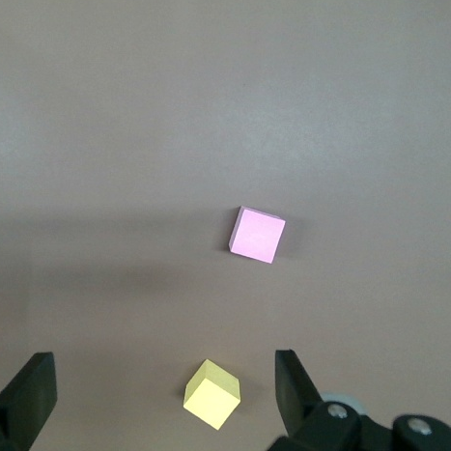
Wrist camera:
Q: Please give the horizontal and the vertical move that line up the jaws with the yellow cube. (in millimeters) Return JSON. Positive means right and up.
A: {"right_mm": 47, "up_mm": -232}
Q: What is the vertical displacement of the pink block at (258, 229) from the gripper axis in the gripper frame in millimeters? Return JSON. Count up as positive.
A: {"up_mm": 8}
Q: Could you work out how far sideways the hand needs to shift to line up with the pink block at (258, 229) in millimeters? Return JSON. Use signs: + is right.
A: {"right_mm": 106}
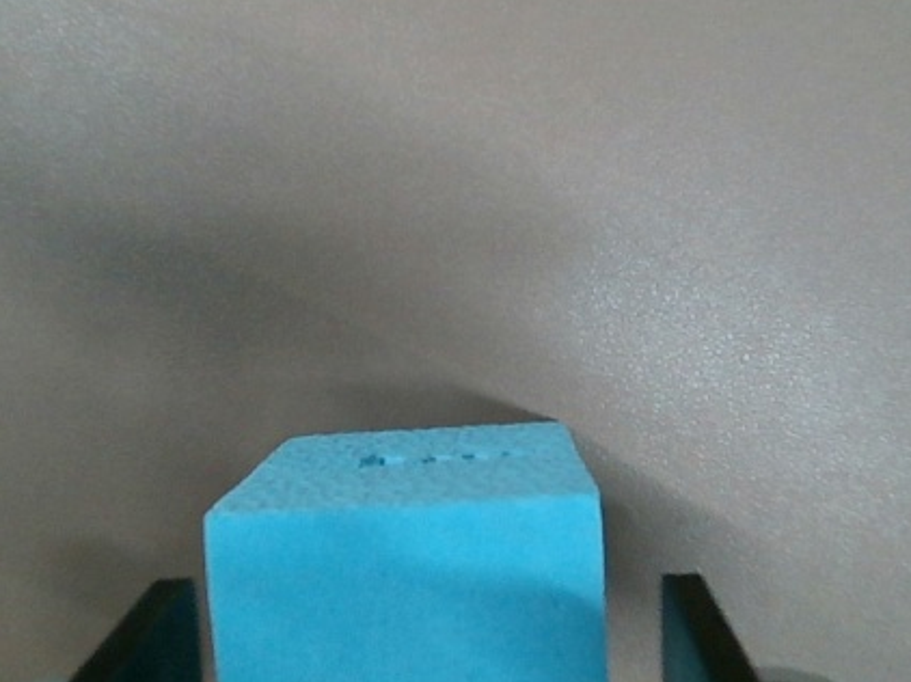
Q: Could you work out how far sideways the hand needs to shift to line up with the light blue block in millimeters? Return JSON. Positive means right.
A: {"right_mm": -1}
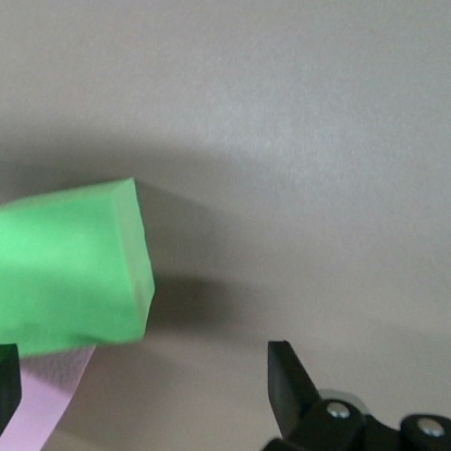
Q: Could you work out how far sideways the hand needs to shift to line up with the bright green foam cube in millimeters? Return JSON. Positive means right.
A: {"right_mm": -29}
